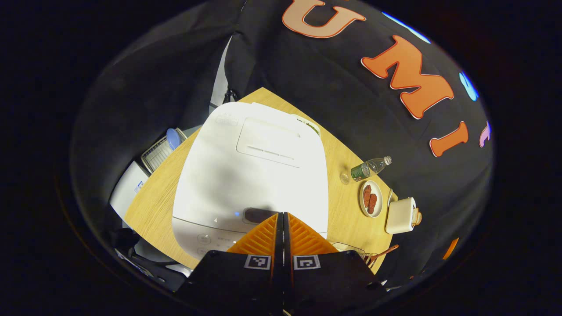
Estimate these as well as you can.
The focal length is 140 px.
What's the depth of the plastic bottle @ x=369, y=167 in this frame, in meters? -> 0.405 m.
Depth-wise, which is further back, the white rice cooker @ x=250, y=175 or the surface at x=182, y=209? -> The white rice cooker @ x=250, y=175.
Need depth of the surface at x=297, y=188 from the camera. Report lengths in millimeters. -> 213 mm.
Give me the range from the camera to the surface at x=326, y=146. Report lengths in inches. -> 23.5 in.
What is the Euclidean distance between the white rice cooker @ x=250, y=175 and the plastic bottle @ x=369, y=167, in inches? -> 15.7 in.
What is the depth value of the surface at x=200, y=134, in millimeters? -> 184 mm.
